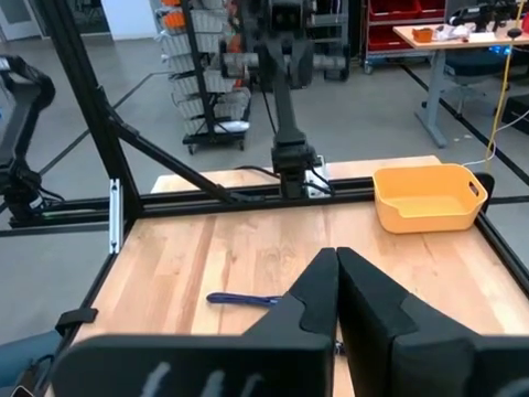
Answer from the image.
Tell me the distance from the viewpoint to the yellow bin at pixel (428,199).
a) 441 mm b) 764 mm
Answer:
b
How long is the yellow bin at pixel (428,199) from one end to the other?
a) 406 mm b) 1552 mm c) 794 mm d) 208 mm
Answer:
d
